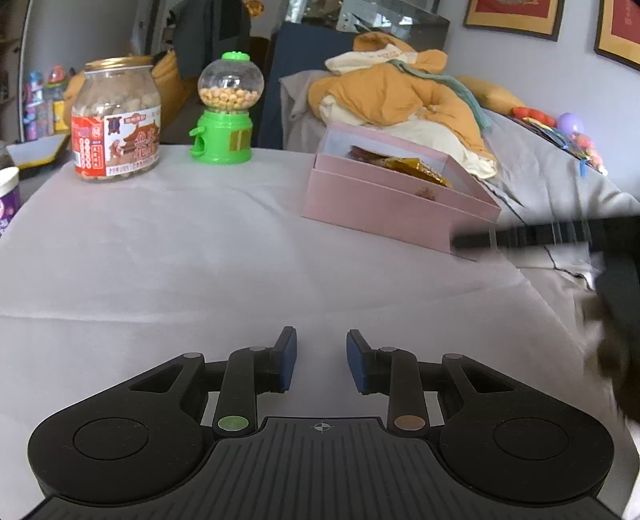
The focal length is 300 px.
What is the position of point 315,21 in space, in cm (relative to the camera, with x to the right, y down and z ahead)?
(-3.0, -127.4, 119.7)

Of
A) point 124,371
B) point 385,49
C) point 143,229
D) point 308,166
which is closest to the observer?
point 124,371

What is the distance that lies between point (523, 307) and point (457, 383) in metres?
0.244

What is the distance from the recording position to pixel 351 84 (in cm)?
93.5

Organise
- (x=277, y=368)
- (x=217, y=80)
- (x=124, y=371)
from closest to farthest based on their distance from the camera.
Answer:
(x=277, y=368) < (x=124, y=371) < (x=217, y=80)

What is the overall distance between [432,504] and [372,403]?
11.6 cm

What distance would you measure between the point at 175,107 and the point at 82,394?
5.099ft

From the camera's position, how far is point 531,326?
0.756ft

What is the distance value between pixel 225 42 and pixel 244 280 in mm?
1343

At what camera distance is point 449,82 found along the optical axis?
0.994m

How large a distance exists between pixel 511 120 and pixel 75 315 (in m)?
1.302

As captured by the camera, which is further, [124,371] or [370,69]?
[370,69]

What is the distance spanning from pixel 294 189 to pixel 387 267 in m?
0.147

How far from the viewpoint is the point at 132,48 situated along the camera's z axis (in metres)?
2.218

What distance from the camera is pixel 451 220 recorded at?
0.268 meters

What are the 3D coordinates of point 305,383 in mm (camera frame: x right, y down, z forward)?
(-8, 63, 149)

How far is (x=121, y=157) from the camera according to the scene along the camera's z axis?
261 millimetres

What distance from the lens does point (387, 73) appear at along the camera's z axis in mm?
922

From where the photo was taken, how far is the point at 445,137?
0.800m

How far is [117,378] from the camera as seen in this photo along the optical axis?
11.9cm

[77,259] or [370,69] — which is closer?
[77,259]

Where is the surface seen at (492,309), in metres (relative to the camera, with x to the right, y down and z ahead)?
(0.154, 0.040, 0.237)

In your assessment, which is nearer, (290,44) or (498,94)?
(498,94)
